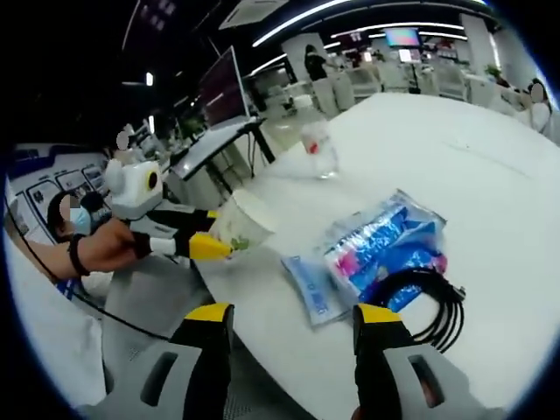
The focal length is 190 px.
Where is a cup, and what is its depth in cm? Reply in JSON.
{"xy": [246, 223], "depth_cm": 19.6}
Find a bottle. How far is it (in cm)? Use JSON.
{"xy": [313, 133], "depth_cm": 31.1}
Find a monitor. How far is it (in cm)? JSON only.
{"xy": [220, 87], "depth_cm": 46.1}
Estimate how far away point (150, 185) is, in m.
0.185
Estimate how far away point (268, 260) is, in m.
0.292
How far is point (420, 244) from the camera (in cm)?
17.4
